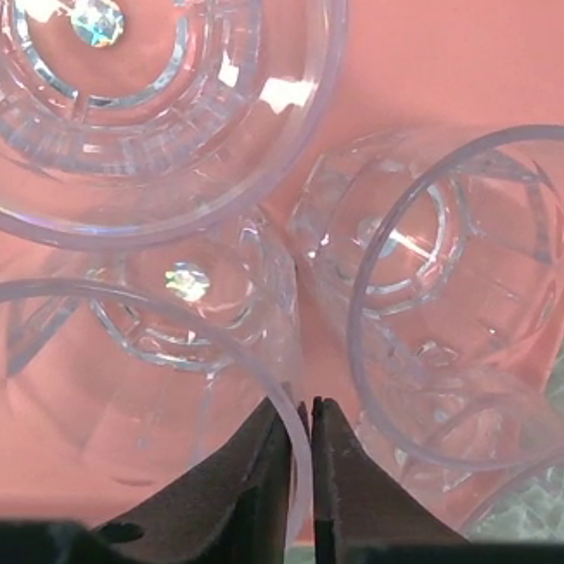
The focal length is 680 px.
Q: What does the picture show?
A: It shows a close view of several transparent cups on a pinkish-orange surface, with a dark gripper among them.
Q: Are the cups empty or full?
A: The clear cups look empty.
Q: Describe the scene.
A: Several clear, see-through cups are grouped on a pinkish-orange surface, with light glinting off their bases and rims. The dark tips of a gripper reach in from the bottom, behind the rim of one cup. A patch of pale greenish, patterned surface shows at the lower right.
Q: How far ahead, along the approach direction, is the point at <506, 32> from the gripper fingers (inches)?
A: Along the tool axis, the point at <506, 32> sits beyond the tool tip by 5.3 in.
